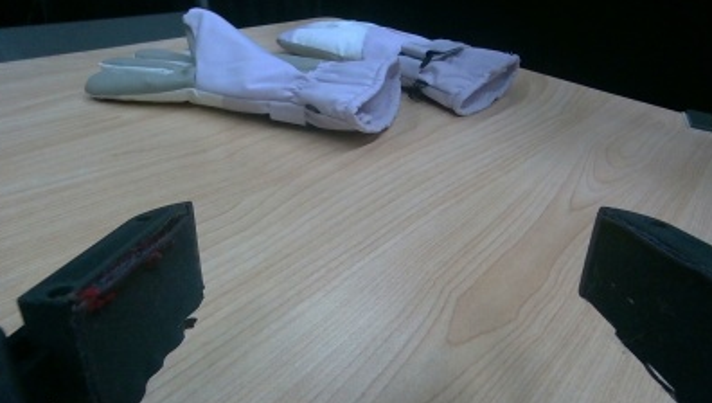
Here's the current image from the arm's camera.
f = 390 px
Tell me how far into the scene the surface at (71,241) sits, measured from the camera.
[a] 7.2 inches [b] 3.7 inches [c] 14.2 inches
[a]

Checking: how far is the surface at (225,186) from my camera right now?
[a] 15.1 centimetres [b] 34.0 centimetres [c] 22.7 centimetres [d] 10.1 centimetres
[c]

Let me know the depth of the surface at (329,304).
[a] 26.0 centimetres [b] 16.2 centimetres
[b]

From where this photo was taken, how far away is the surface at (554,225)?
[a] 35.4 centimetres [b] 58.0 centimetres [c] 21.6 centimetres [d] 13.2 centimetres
[c]

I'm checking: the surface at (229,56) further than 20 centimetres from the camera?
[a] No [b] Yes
[b]

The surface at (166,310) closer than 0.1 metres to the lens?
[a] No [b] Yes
[b]

